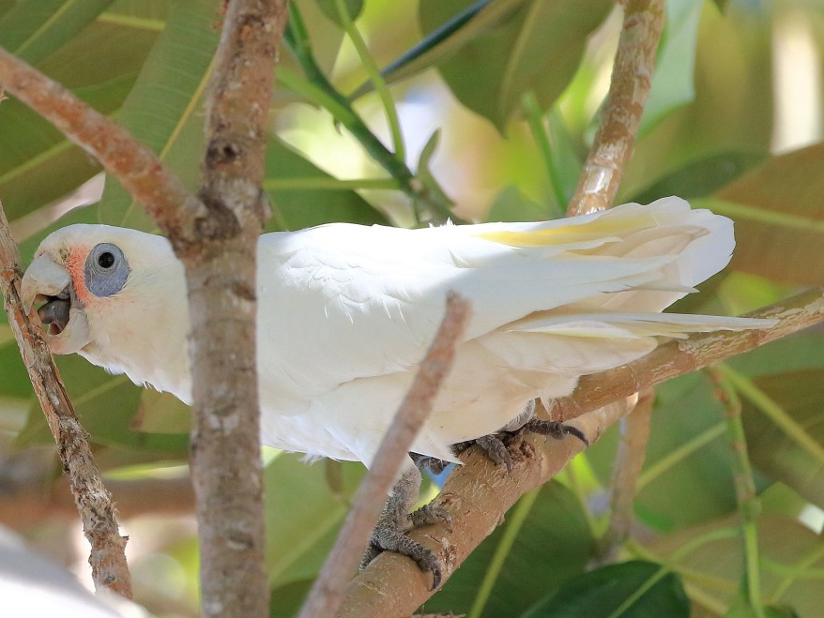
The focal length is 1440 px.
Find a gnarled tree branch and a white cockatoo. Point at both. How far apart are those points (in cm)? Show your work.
Gnarled tree branch: pixel (22, 327), depth ≈ 62.2 cm
White cockatoo: pixel (389, 319), depth ≈ 68.9 cm
Offset in the image plane ≈ 16.1 cm
Depth offset = 68.9 - 62.2 = 6.7 cm
Total distance = sqrt(offset in the image plane^2 + depth offset^2) = sqrt(16.1^2 + 6.7^2) = 17.4 cm
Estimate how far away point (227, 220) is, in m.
0.519
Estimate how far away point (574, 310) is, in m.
0.675
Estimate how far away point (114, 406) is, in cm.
91.8
